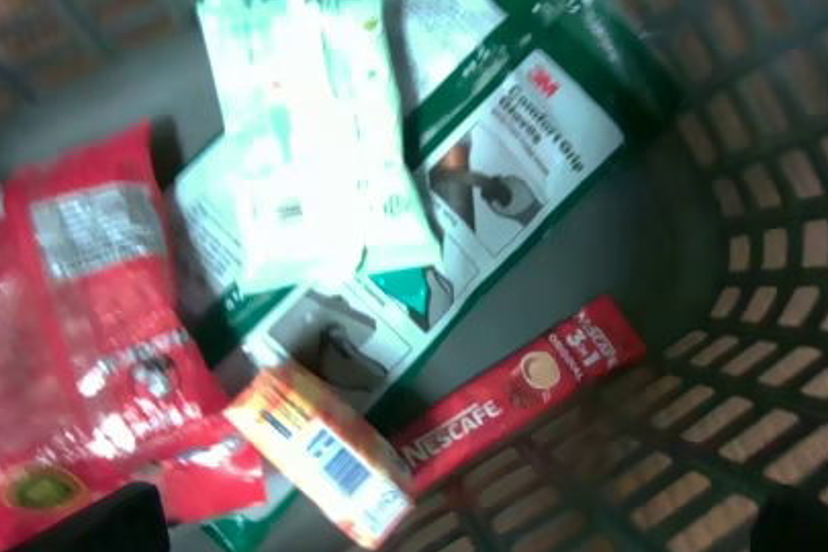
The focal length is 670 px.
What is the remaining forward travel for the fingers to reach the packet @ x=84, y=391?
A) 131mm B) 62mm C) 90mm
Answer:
A
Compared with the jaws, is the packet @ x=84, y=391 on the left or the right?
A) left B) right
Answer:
A
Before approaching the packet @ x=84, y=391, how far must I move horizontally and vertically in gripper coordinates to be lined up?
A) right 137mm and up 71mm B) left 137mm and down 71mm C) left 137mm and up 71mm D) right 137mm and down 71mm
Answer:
B
